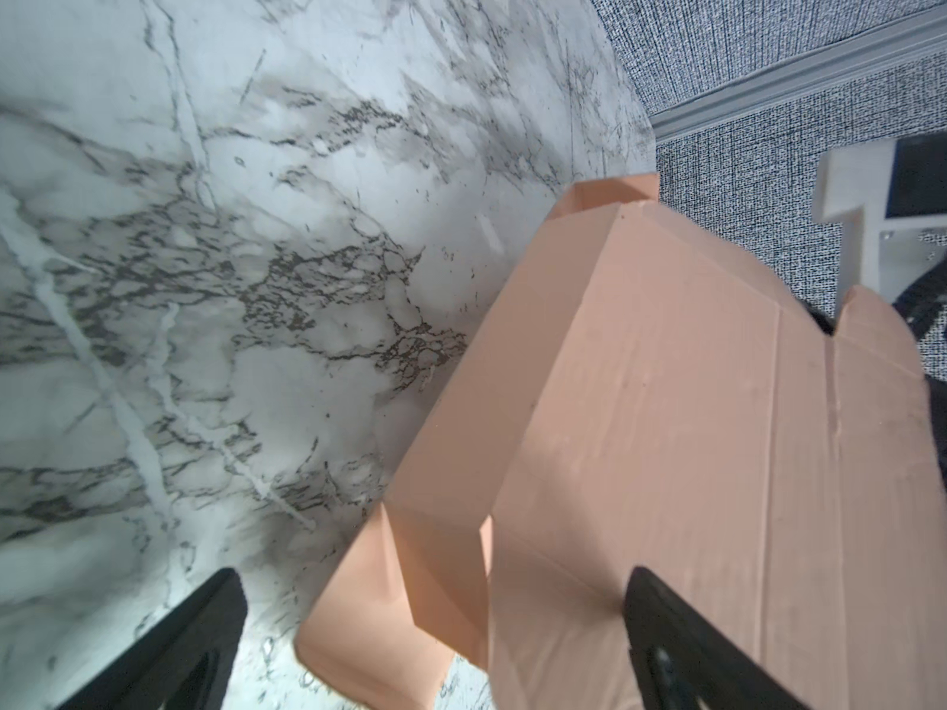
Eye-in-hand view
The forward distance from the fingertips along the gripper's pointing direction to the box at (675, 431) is 3.7 cm.
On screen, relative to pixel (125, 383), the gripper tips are lower.
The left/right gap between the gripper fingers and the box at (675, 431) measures 7.6 cm to the right.
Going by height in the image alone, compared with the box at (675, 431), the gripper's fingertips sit lower.
